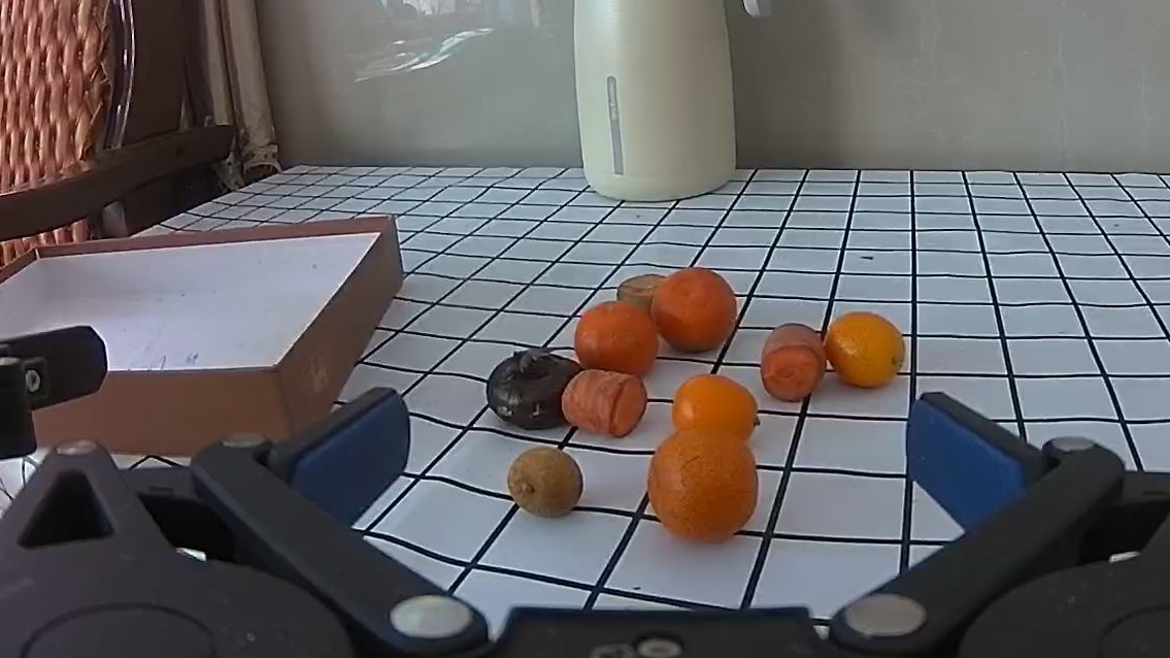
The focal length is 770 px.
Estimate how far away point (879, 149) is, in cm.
69.9
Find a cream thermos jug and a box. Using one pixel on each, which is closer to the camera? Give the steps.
Cream thermos jug: pixel (654, 57), depth ≈ 59.9 cm
Box: pixel (229, 332), depth ≈ 42.3 cm
Depths: 42.3 < 59.9
Answer: box
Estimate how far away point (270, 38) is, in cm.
87.9
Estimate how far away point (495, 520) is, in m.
0.264
